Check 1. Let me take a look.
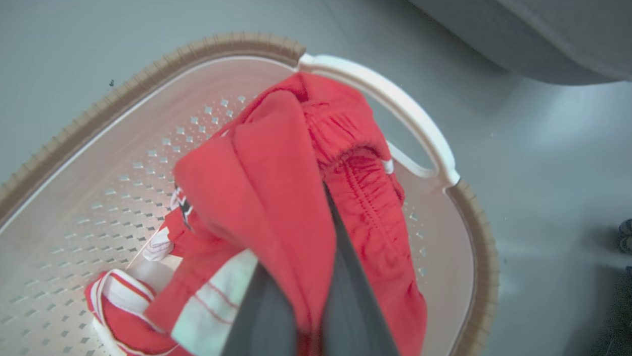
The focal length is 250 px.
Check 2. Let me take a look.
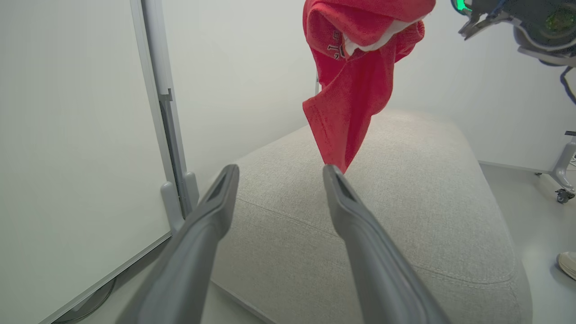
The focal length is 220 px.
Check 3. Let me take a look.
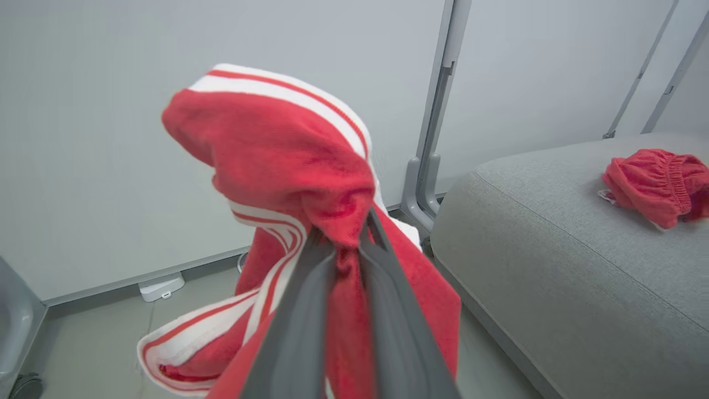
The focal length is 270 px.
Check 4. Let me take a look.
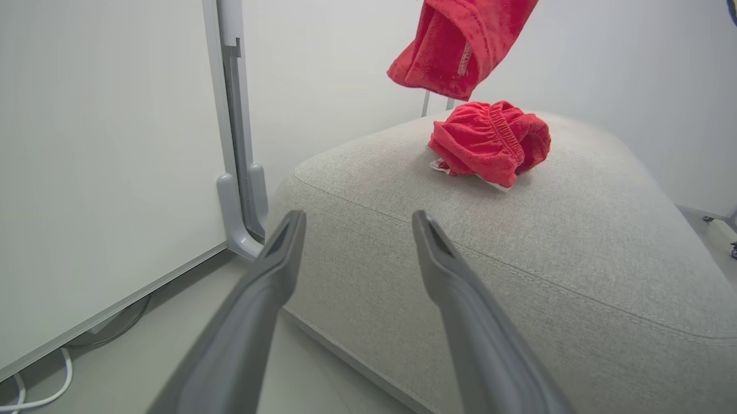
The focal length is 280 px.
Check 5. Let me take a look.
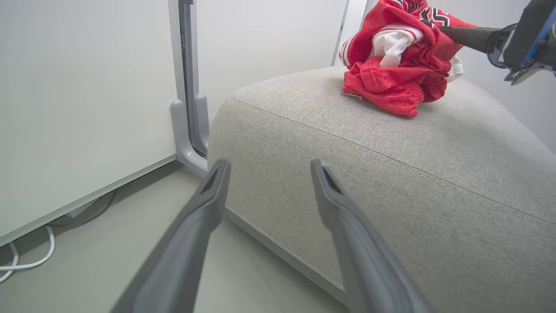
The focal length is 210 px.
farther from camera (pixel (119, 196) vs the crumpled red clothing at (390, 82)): Pixel (119, 196).
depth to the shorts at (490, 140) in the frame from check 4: 0.32 m.
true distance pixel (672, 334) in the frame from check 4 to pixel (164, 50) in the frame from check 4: 0.70 m.
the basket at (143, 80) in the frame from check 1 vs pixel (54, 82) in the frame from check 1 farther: Pixel (54, 82) in the frame from check 1.
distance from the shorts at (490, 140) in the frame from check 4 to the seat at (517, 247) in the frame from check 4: 0.12 m.
